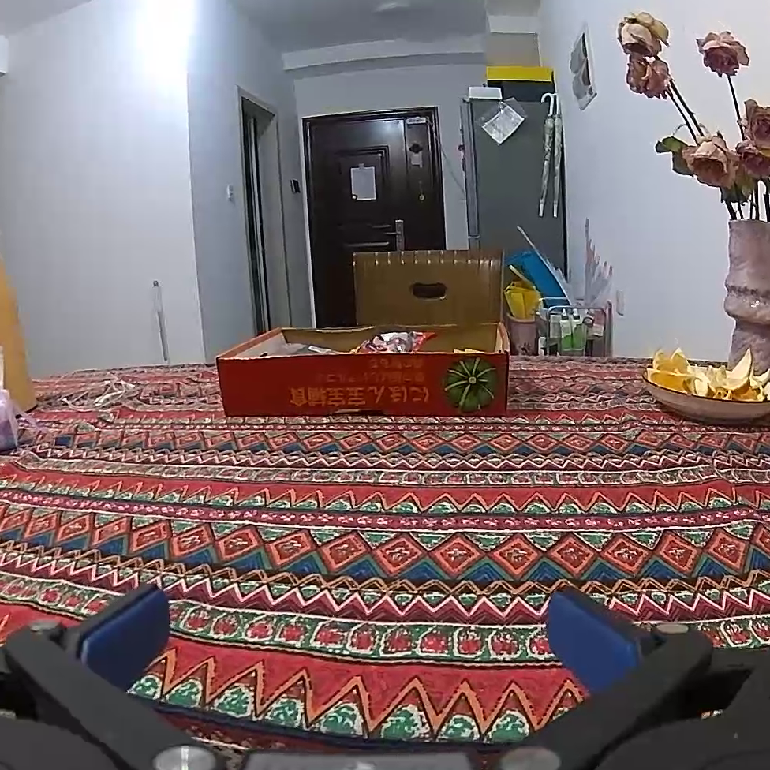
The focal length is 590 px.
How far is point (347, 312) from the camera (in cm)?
509.5
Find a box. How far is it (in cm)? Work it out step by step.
Pixel: (263, 379)
Edges: (218, 370), (507, 370)
Size in pixels = 507 - 218 = 289 px
Physical size ≈ 32.1 cm
Distance = focal length * physical size / size in pixels = 590 * 32.1 / 289 = 65.5 cm
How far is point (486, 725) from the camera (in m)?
0.220
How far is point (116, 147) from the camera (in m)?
2.746
